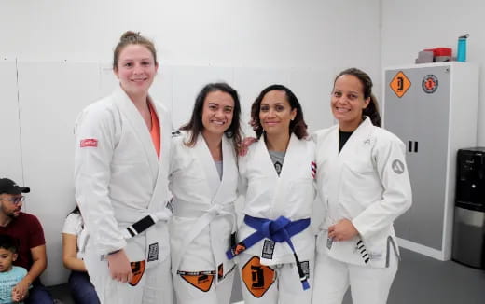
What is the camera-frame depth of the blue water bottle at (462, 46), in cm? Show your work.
Opposite edges: (464, 34), (461, 62)
Physical span across the line of sight ≈ 26.6 cm
Apparent span = √((464 - 461)² + (62 - 34)²) = 28 px
Focal length ≈ 430 px
Depth = focal length · physical span / apparent span = 430 · 26.6 / 28 = 408.5 cm
